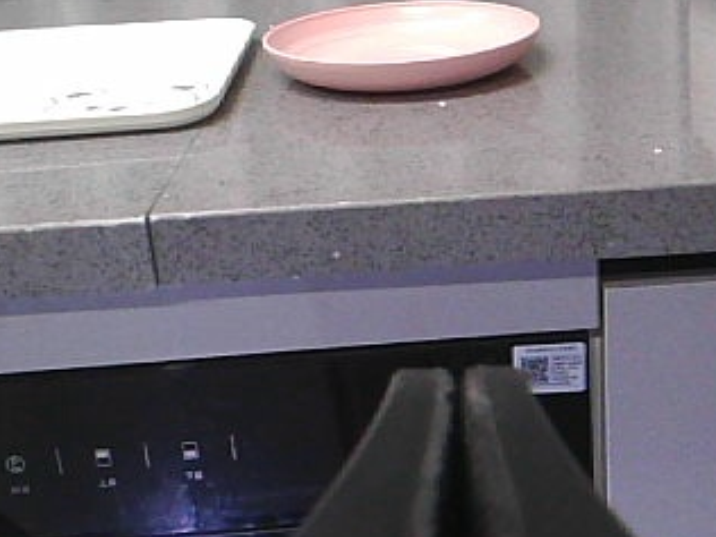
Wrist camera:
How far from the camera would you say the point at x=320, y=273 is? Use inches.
The point at x=320, y=273 sits 22.4in from the camera.

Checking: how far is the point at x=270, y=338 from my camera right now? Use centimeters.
In this image, the depth of the point at x=270, y=338 is roughly 60.3cm.

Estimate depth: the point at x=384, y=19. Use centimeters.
From where the picture was taken, the point at x=384, y=19 is about 85.7cm away.

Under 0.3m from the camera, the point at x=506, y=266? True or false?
false

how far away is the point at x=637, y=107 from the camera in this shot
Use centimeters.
In this image, the depth of the point at x=637, y=107 is roughly 66.1cm.

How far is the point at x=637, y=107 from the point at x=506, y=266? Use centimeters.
The 3D distance between the point at x=637, y=107 and the point at x=506, y=266 comes to 15.6cm.

